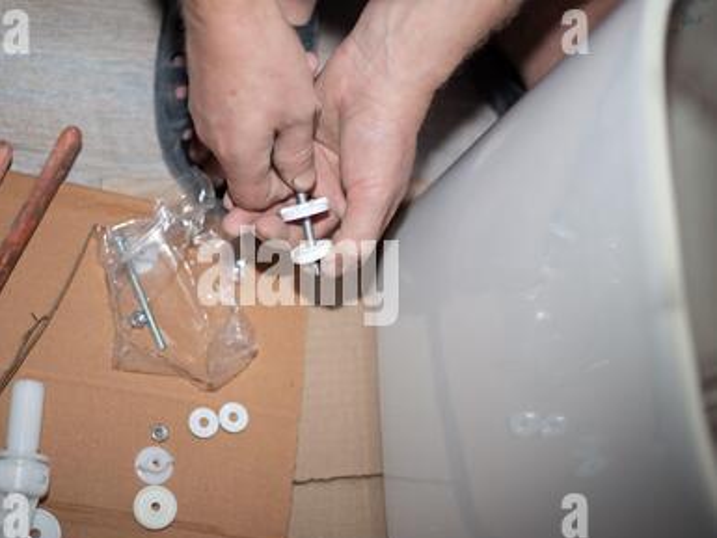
How far does the surface at (298,4) lie from the point of view of this shot, in cm? Answer: 96.8
I need to know if the white plastic washer at (43,537) is closer than 200cm to the camera. Answer: Yes.
Please tell me the depth of the clear plastic bag at (172,298) as seen from the camera. Answer in cm. Answer: 94.7
What depth would a depth sensor at the camera report for the white plastic fill valve at (25,417), in cm? Answer: 85.0
